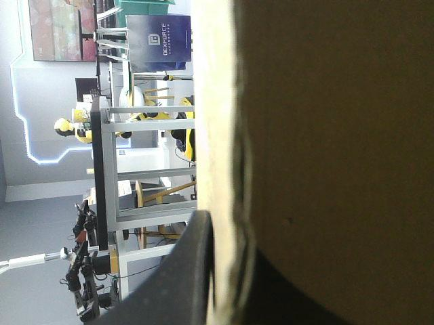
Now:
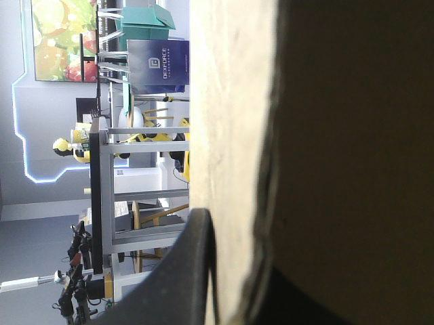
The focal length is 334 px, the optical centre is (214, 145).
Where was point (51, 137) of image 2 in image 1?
[52, 117]
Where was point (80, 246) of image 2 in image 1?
[85, 224]
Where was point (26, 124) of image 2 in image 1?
[26, 105]
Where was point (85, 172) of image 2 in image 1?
[88, 153]
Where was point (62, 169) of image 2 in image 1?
[64, 150]
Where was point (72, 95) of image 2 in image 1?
[72, 75]
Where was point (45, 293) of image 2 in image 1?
[52, 269]
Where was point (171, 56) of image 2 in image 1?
[171, 32]
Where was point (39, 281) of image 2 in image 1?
[46, 258]
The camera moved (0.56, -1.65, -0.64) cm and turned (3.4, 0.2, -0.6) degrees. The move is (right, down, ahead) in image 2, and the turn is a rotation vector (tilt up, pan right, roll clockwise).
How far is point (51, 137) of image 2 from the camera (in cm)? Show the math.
Match in image 1: (52, 117)
Lens distortion: small
Corrected for the turn = (52, 117) rotated by (-3.4, -0.2, 0.6) degrees = (51, 135)
Parallax in y = 135 - 137 = -2 px, too small to triangulate
Estimated depth: about 549.3 cm
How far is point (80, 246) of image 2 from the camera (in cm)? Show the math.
Match in image 1: (85, 224)
Lens distortion: small
Corrected for the turn = (85, 224) rotated by (-3.4, -0.2, 0.6) degrees = (81, 244)
Parallax in y = 244 - 246 = -2 px, too small to triangulate
Estimated depth: about 269.5 cm
